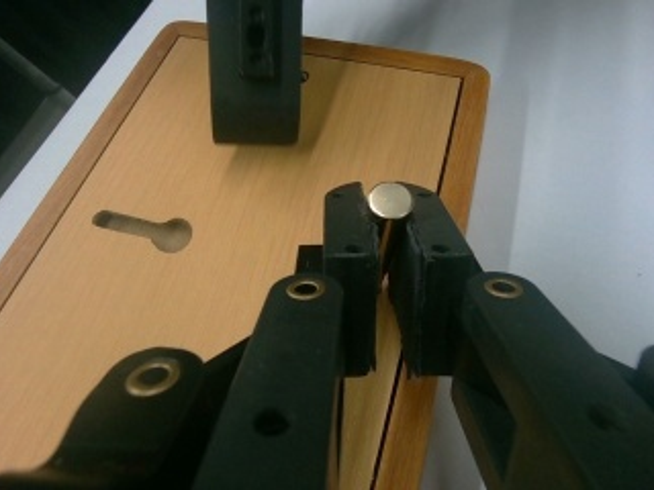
The range from the camera to the brass-headed pin at 387,203 is 9.4 cm.
Between the spot at 648,90 and the spot at 466,339, the object deeper in the scene is the spot at 648,90.
The spot at 536,170 sits 14.3 cm from the camera.
Comparing how far the spot at 362,364 and the spot at 189,284 are from the camera, the farther is the spot at 189,284.
The real-world distance between the brass-headed pin at 387,203 and the spot at 66,407 is approximately 8.5 cm.
Measured from the camera, the spot at 41,376 is 11.2 cm away.
The spot at 66,407 sits 10.2 cm from the camera.
The distance of the spot at 466,339 from the spot at 41,376 is about 10.2 cm.
